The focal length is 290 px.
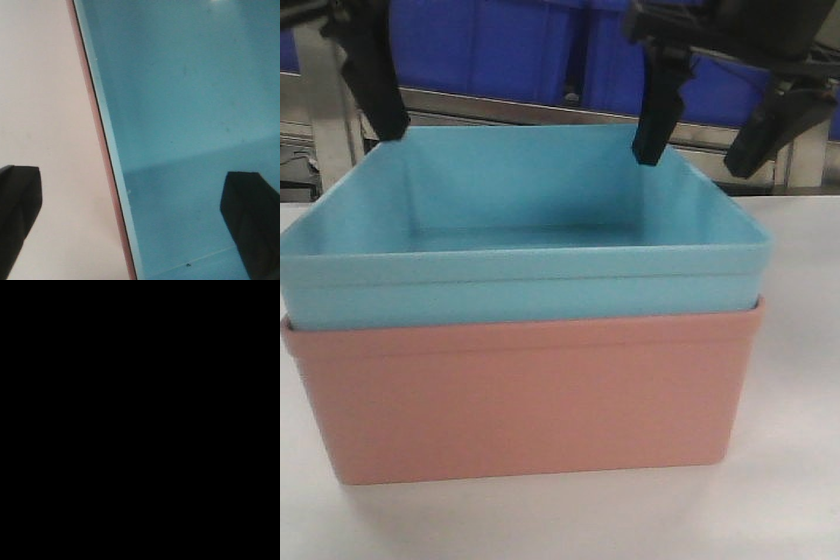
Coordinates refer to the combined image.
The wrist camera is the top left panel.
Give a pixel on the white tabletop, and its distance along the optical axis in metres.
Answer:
[14, 87], 0.273 metres

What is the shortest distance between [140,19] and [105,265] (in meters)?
0.240

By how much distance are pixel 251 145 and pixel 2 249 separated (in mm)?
263

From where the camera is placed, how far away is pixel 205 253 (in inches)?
11.21

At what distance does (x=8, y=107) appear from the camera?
0.890 feet

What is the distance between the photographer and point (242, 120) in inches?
11.75

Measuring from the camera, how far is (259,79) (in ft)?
0.996

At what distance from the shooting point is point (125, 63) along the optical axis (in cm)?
27.8

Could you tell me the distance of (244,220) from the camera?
0.100m

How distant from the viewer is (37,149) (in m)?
0.272

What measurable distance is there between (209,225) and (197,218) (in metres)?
0.014

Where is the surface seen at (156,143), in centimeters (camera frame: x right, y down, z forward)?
(1.6, 0.4, 28.0)

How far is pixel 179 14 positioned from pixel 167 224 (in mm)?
210

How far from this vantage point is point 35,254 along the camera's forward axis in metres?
0.267

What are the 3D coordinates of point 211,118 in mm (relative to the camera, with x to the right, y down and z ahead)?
(72, -21, 291)
